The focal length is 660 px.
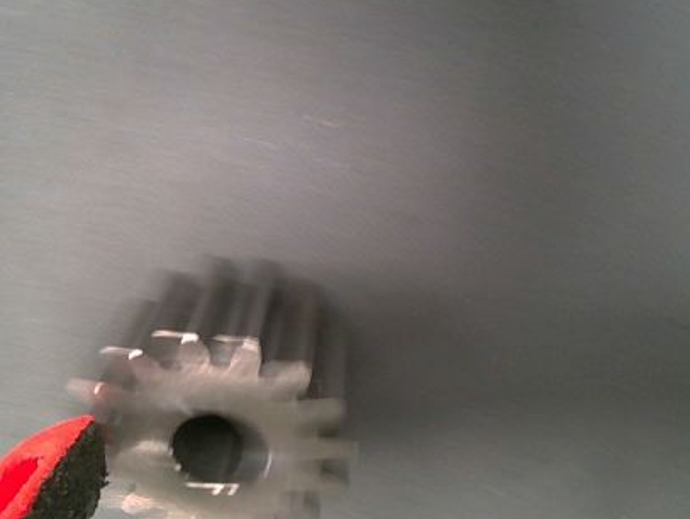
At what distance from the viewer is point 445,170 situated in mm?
107

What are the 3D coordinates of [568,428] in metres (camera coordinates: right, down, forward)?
(0.045, 0.034, 0.132)

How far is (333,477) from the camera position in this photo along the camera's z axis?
0.353ft

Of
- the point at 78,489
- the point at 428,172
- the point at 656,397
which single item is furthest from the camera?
the point at 656,397

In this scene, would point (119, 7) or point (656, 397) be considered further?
point (656, 397)

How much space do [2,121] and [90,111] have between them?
1.4cm

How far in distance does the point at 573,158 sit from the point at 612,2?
0.02 metres

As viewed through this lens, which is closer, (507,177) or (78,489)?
(78,489)

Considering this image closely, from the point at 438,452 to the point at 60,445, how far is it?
76 millimetres

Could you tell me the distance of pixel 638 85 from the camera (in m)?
0.10

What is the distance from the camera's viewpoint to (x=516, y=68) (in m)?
0.10

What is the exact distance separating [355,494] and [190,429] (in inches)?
2.03

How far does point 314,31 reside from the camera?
97mm

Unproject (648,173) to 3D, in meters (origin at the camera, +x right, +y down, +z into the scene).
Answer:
(0.051, -0.014, 0.109)

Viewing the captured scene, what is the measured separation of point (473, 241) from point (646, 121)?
34mm

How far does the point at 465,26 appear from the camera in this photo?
9.8 cm

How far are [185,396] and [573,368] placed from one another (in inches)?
2.91

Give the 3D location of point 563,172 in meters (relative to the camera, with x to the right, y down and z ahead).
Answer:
(0.036, -0.014, 0.108)

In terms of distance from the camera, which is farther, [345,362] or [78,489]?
[345,362]

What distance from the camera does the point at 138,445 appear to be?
0.321ft

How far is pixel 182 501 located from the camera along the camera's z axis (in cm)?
10.2

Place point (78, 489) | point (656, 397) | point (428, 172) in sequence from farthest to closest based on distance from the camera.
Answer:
point (656, 397) > point (428, 172) > point (78, 489)

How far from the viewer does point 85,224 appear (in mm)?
109
